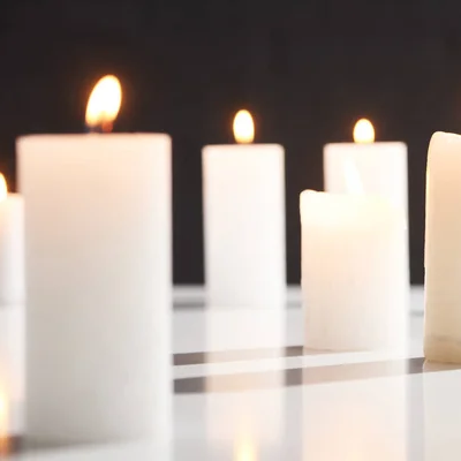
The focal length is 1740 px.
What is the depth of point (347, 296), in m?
1.080
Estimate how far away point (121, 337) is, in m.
0.791
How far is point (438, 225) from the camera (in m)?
1.016
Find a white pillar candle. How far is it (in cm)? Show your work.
Location: (97, 285)
Edge pixels: (97, 88), (100, 440)
Span in the image = sqrt((100 - 97)^2 + (440 - 88)^2) = 352 px
Actual span ≈ 16.0 cm
Distance = focal length * actual span / span in the image = 1740 * 16.0 / 352 = 79.1 cm
